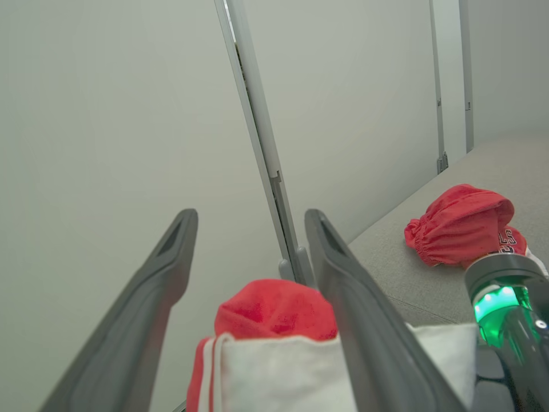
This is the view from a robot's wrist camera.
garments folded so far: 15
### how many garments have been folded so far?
15 garments

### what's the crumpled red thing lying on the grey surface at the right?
it's a bunched-up piece of red fabric, probably clothing, with some dark lettering on it.

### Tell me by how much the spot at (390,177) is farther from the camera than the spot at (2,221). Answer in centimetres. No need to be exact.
75 centimeters

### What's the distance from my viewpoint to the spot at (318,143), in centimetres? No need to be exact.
86 centimeters

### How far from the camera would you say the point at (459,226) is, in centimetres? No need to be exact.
44 centimeters

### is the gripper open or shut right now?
open

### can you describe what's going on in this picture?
two grey gripper fingers point into a space with pale panels and a light grey surface. there's red and white fabric right by the fingers and a crumpled red bundle over on the right. a dark cylinder with a glowing light sits near the right edge.

